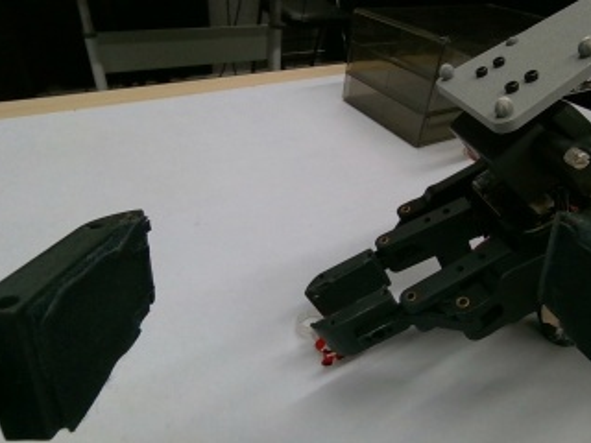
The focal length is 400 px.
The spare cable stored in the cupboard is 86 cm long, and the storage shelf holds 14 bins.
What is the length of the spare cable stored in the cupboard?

86 cm

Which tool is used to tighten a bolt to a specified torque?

A torque wrench

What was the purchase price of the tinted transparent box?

The photo cannot show that.

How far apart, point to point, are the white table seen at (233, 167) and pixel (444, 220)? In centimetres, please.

roughly 20.9 centimeters

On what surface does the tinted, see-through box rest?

The box rests on the white tabletop.

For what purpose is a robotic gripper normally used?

Grasping and moving objects

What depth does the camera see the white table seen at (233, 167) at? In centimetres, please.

roughly 34.9 centimeters

